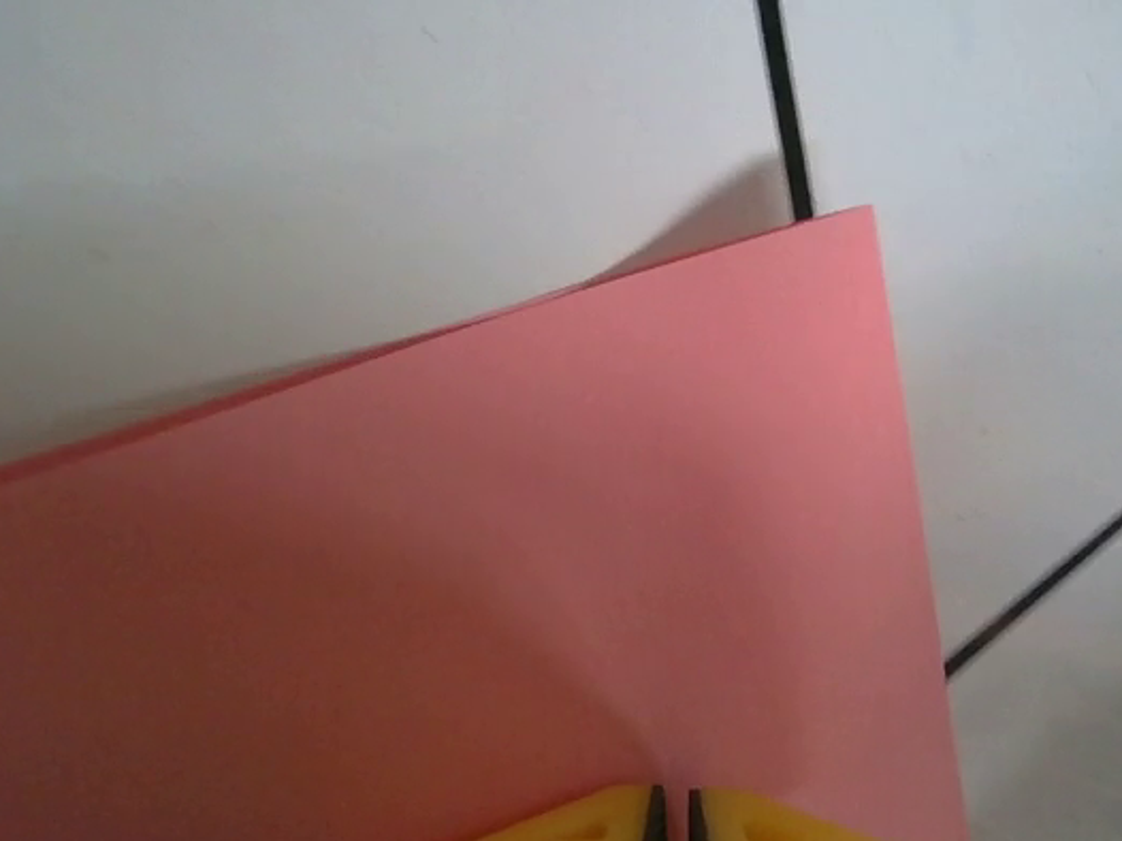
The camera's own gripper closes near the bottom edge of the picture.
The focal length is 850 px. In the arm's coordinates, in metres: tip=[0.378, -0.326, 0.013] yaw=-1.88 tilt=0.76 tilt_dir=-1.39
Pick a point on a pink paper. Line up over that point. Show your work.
Pink paper: pixel (323, 628)
Spot straight below the gripper: (676, 824)
Offset right in the image ≈ -0.036 m
Offset up in the image ≈ 0.028 m
Image right, in the arm's axes = (cos(yaw), sin(yaw)) = (cos(-1.88), sin(-1.88)) = (-0.304, -0.953)
Image up, in the arm's axes = (-sin(yaw), cos(yaw)) = (0.953, -0.304)
Move = offset right × image right + offset up × image up = -0.036 × (-0.304, -0.953) + 0.028 × (0.953, -0.304) = (0.038, 0.026) m
Target = tip + move = (0.378, -0.326) + (0.038, 0.026) = (0.416, -0.300) m
Distance to move = √(0.038² + 0.026²) = 0.046 m
Already lined up (within 0.02 m)? 0.046 ≥ 0.02, so no
